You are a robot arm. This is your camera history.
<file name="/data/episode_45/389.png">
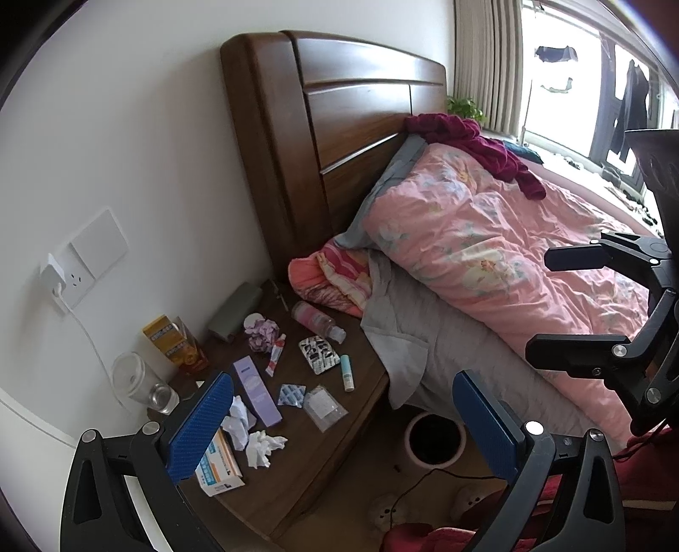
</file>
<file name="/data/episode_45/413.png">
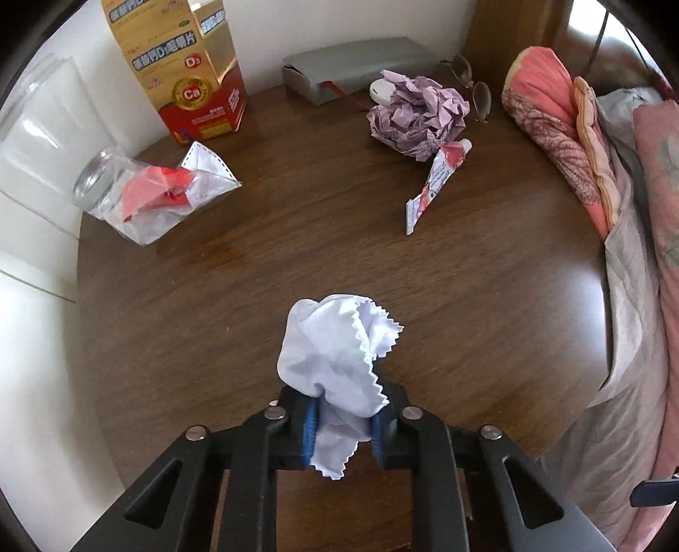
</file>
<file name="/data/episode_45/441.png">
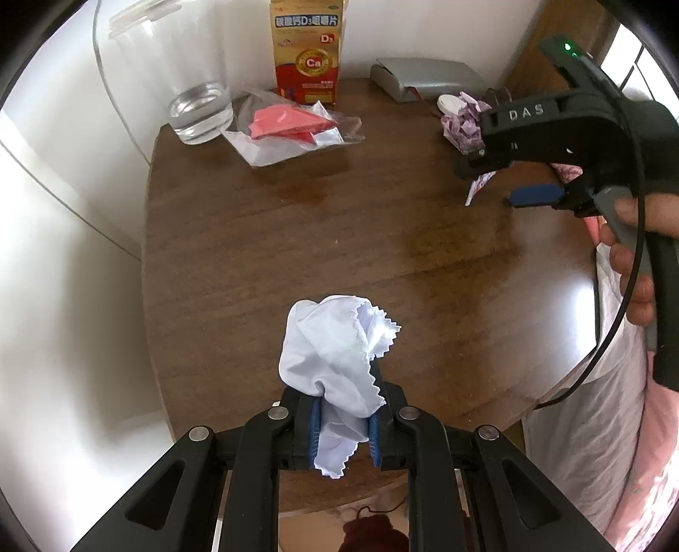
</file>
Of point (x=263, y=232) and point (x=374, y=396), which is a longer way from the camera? Point (x=263, y=232)
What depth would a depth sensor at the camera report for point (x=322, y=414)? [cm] Around 8.8 centimetres
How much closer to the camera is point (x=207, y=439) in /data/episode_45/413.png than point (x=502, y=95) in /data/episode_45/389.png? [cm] 133.5 centimetres
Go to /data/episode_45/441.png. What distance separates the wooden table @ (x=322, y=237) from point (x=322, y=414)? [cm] Around 12.8 centimetres
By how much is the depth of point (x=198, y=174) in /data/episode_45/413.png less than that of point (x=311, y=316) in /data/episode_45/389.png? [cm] 39.9 centimetres
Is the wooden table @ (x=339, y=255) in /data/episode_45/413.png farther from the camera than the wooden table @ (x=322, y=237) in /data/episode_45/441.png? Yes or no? No
